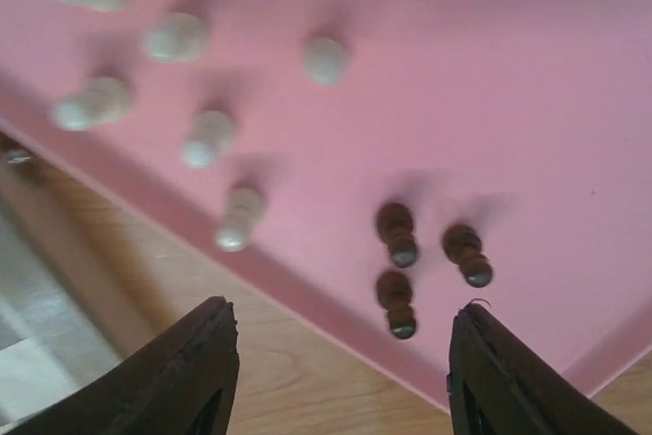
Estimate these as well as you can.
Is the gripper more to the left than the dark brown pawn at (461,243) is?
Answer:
Yes
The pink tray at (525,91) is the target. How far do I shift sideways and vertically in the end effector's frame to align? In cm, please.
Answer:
6.4 centimeters right / 2.5 centimeters up
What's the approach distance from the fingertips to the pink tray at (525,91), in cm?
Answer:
9.2 centimeters
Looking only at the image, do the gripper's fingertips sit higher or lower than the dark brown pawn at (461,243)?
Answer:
Lower
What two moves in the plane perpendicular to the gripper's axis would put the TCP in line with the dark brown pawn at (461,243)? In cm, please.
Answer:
4.4 centimeters right / 3.1 centimeters down
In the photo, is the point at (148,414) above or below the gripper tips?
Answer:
Below
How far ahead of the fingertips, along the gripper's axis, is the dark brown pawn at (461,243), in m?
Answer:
0.075 meters
